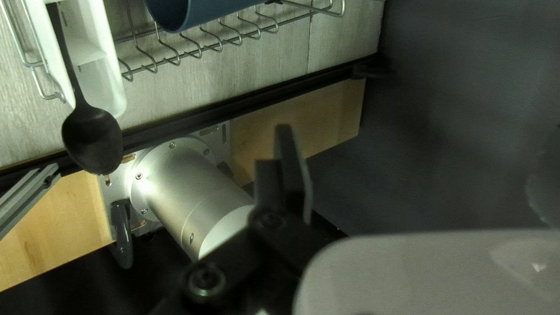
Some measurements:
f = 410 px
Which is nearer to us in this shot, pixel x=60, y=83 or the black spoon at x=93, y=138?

black spoon at x=93, y=138

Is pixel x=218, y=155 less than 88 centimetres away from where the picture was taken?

yep

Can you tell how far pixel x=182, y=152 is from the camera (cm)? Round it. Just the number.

51

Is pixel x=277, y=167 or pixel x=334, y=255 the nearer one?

pixel x=334, y=255

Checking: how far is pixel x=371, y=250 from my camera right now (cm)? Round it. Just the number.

8

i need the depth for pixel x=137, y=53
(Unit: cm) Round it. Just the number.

45

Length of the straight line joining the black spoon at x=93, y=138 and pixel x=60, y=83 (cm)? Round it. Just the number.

10

